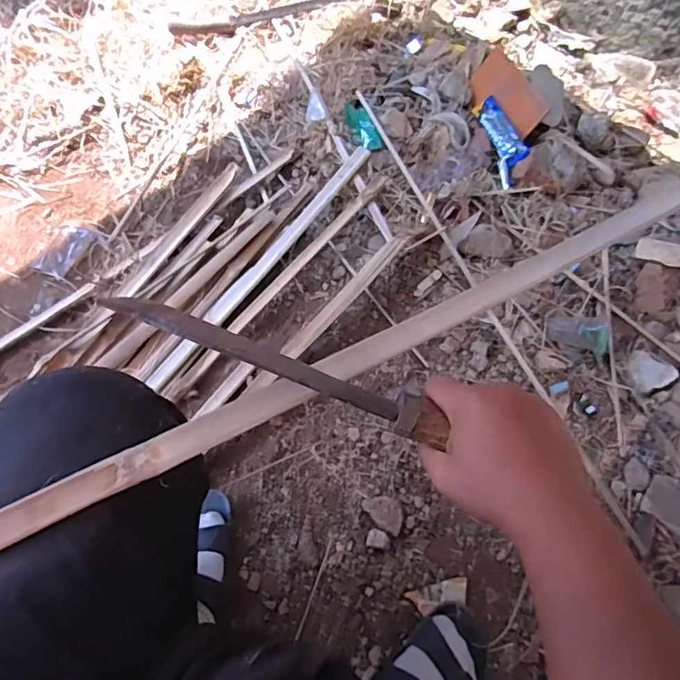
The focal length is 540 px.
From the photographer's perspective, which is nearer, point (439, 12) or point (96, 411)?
point (96, 411)

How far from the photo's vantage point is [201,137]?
1.093 meters

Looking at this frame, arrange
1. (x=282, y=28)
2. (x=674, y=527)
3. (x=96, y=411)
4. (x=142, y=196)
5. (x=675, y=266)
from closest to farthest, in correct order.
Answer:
1. (x=96, y=411)
2. (x=674, y=527)
3. (x=675, y=266)
4. (x=142, y=196)
5. (x=282, y=28)

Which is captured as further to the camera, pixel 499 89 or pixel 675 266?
pixel 499 89

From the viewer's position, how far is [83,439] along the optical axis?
39.2cm

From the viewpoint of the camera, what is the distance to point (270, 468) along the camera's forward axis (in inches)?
31.59

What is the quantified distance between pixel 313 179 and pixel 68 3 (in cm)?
68.2

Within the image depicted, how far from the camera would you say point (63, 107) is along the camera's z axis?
3.544ft

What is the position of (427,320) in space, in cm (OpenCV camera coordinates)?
(6.8, -1.5, 42.1)

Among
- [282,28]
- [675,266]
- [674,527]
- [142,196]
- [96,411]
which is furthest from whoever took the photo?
[282,28]

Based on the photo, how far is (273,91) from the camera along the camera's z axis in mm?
1112

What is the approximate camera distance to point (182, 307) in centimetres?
88.5

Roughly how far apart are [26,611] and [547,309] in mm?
857

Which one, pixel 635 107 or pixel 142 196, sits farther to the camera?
pixel 635 107

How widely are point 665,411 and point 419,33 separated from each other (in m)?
0.964

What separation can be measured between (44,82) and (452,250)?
2.873 feet

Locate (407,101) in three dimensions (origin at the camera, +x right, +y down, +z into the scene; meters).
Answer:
(0.135, -0.476, 1.081)

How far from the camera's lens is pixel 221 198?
1008 mm

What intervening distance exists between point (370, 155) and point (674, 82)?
2.461 feet

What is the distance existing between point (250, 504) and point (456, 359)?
0.402 metres

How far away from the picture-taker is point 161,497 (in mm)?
409

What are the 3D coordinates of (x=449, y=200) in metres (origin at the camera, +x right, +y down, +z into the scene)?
(0.205, -0.261, 1.010)

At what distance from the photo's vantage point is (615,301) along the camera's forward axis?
97.4cm
